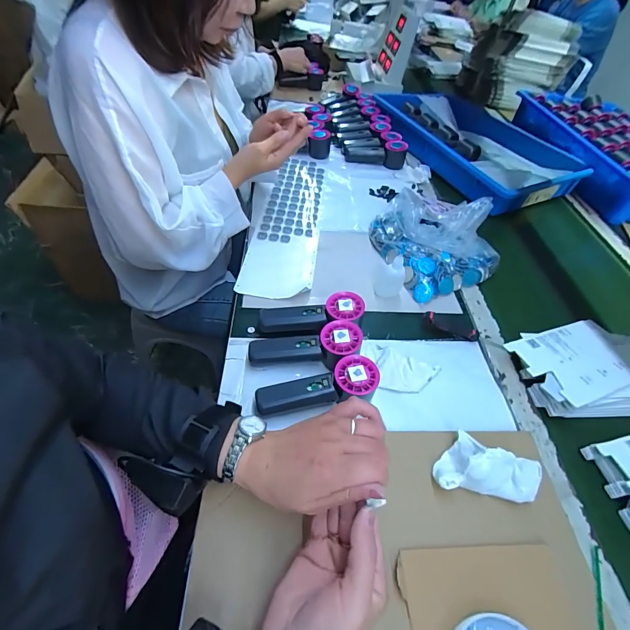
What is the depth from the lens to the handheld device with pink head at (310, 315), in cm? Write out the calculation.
Edges: (257, 326), (364, 304)
Physical size across the line of sight ≈ 16.6 cm
Size in the image = √((364 − 257)² + (326 − 304)²) = 109 px
Focal length ≈ 330 px
Depth = focal length × physical size ÷ size in the image = 330 × 16.6 ÷ 109 = 50.3 cm
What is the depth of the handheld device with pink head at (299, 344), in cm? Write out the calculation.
Edges: (249, 359), (362, 334)
Physical size across the line of sight ≈ 16.2 cm
Size in the image = √((362 − 249)² + (359 − 334)²) = 116 px
Depth = focal length × physical size ÷ size in the image = 330 × 16.2 ÷ 116 = 46.1 cm
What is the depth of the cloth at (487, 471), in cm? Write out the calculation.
Edges: (439, 458), (535, 497)
Physical size across the line of sight ≈ 12.2 cm
Size in the image = √((535 − 439)² + (497 − 458)²) = 104 px
Depth = focal length × physical size ÷ size in the image = 330 × 12.2 ÷ 104 = 38.7 cm
